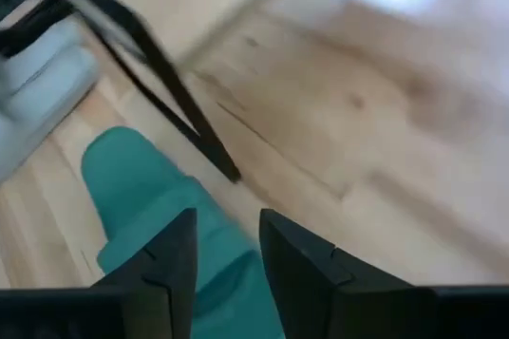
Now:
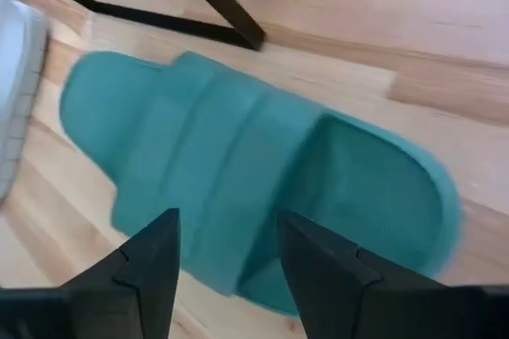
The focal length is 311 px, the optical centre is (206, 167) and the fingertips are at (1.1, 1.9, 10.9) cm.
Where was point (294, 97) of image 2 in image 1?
[237, 233]
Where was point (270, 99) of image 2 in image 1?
[222, 231]
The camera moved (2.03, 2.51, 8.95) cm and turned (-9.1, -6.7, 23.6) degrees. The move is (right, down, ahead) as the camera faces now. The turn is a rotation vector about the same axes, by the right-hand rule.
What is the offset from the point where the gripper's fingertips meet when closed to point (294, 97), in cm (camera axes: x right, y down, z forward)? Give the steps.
Same point in image 1: (237, 233)
Lens distortion: small
With the camera's turn undone = (237, 233) rotated by (9.1, 6.7, -23.6) degrees = (287, 160)
Disparity in y = 160 − 97 = 63 px
Pixels from centre = 160 − 167 = -7 px
Depth = (focal length × move down − pixels from centre × move ahead) / disparity = (311 × 2.51 − (-7) × 8.95) / 63 = (780.61 − (-62.65)) / 63 = 843.26 / 63 = 13.4 cm
Right of the camera = (x − centre x) × depth / focal length = (294 − 206) × 13.4 / 311 = 3.8 cm
Down from the camera = (y − centre y) × depth / focal length = (97 − 167) × 13.4 / 311 = -3.0 cm
From the fingertips = (right, down, depth) − fingertips = (3.8, -3.0, 13.4) − (1.1, 1.9, 10.9) = (2.7, -4.9, 2.5) cm
Between the fingers? no
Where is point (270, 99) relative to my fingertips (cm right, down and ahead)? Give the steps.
Same point in image 1: (222, 231)
Lens distortion: small
With the camera's turn undone = (222, 231) rotated by (9.1, 6.7, -23.6) degrees = (272, 164)
Disparity in y = 164 − 99 = 65 px
Pixels from centre = 164 − 167 = -3 px
Depth = (focal length × move down − pixels from centre × move ahead) / disparity = (311 × 2.51 − (-3) × 8.95) / 65 = (780.61 − (-26.85)) / 65 = 807.46 / 65 = 12.4 cm
Right of the camera = (x − centre x) × depth / focal length = (270 − 206) × 12.4 / 311 = 2.6 cm
Down from the camera = (y − centre y) × depth / focal length = (99 − 167) × 12.4 / 311 = -2.7 cm
From the fingertips = (right, down, depth) − fingertips = (2.6, -2.7, 12.4) − (1.1, 1.9, 10.9) = (1.5, -4.6, 1.5) cm
Between the fingers? no
